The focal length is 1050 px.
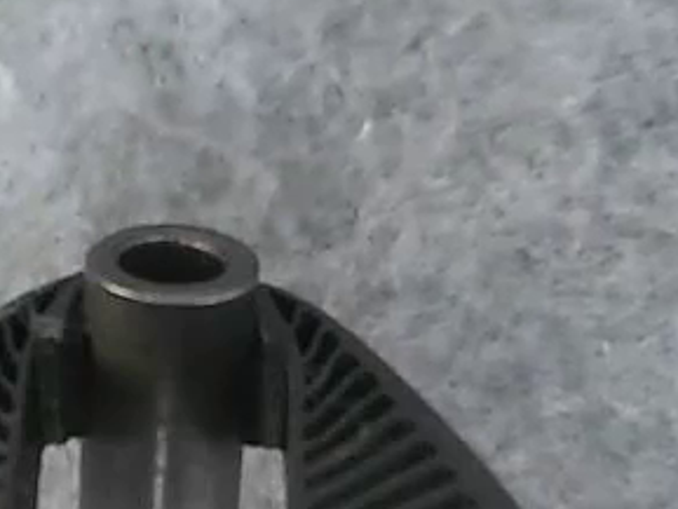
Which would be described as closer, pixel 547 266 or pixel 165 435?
pixel 165 435

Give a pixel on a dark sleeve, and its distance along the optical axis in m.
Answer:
(165, 458), 0.116 m

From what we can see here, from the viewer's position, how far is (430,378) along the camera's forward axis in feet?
0.461

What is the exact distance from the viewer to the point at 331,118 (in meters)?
0.135

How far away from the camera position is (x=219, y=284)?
11.3cm

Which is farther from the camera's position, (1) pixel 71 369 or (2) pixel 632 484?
(2) pixel 632 484

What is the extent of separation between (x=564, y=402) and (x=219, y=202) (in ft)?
0.167

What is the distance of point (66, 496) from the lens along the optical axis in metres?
0.138

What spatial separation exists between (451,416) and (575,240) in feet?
0.091

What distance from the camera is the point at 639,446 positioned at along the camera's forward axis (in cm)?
14.3

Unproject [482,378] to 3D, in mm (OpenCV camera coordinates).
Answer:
(18, 16, 141)

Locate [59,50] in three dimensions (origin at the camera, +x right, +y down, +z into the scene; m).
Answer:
(-0.036, -0.026, 0.132)

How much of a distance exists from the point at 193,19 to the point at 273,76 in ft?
0.041

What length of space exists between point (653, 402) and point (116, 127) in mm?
77

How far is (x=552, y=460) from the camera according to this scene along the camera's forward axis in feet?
0.468

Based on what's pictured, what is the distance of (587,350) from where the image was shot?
0.463 ft

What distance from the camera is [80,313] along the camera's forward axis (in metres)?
0.120
